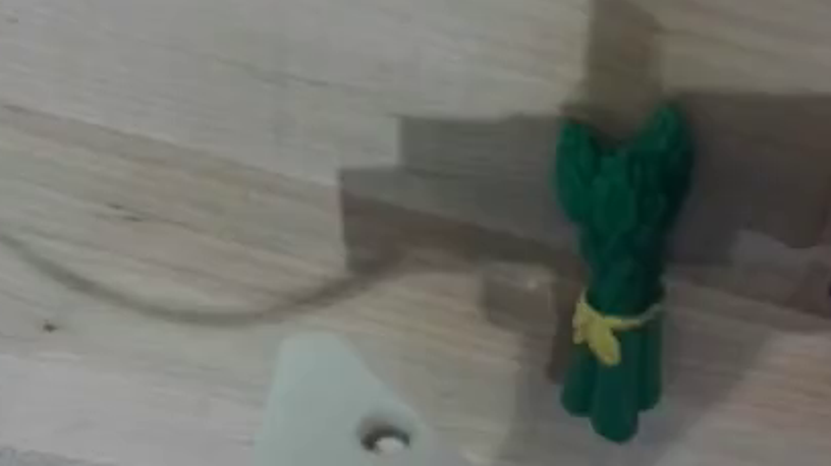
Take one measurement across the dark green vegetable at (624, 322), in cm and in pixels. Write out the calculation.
Real size ≈ 8.5 cm
Edges: (624, 139), (624, 440)
Size in pixels = 440 - 139 = 301 px
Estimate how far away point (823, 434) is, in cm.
23.8
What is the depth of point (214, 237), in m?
0.205
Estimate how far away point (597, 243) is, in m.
0.187
